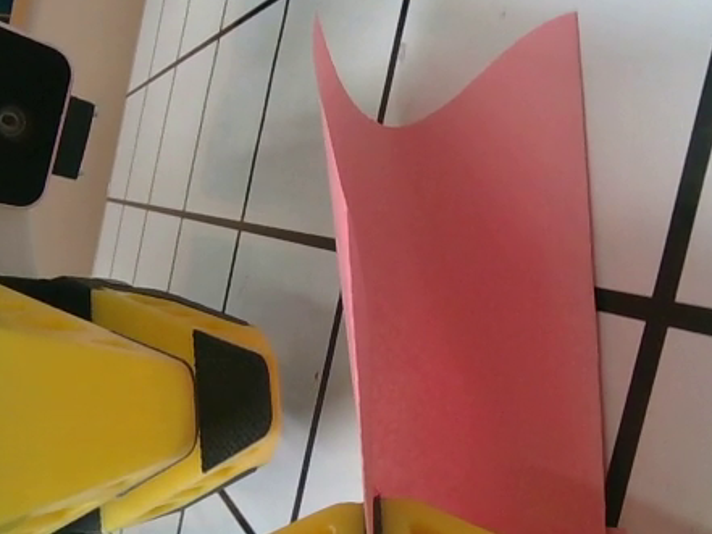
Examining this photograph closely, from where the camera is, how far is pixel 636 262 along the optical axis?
0.102 meters

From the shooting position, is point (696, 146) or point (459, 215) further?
point (459, 215)

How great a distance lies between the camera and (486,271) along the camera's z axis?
12.7 centimetres

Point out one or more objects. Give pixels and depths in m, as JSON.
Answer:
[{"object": "folded pink paper", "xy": [475, 312], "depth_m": 0.127}]

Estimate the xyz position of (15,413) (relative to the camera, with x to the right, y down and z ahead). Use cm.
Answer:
(-5.1, 2.2, 9.5)

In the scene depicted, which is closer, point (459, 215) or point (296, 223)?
point (459, 215)

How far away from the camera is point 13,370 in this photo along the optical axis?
9.6 centimetres

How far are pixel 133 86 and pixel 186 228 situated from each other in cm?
31.2

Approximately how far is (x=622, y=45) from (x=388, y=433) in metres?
0.086

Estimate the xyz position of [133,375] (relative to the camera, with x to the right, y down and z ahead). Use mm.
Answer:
(-36, 17, 101)

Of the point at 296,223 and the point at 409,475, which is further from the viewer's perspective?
the point at 296,223

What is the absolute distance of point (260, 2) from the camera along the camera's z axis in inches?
11.86

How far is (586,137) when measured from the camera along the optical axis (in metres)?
0.116

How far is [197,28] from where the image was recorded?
1.335 feet

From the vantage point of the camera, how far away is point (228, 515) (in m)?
0.229

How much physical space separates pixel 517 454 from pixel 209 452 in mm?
60

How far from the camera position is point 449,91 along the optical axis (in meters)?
0.156

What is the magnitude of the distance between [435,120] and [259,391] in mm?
75
